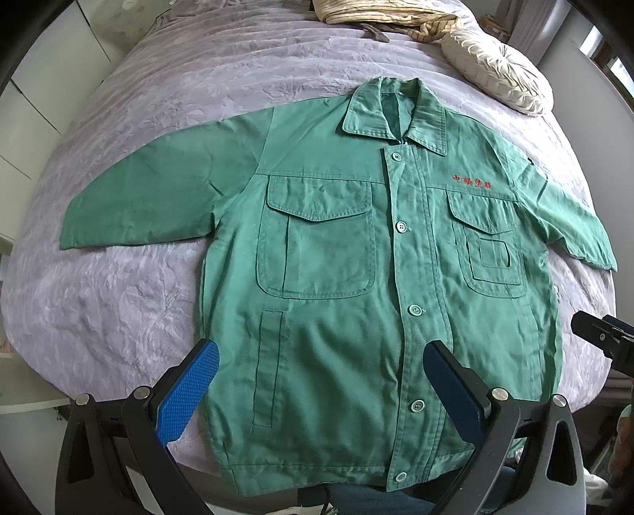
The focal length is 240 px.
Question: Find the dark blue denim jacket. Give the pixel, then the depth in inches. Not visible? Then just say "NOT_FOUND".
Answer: NOT_FOUND

Question: Where in the image do you see the green jacket, and how far from the camera (in inches)? Not visible? Then just say "NOT_FOUND".
Answer: 337,285, 10.3 inches

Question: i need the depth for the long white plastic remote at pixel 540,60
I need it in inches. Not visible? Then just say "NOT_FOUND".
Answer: NOT_FOUND

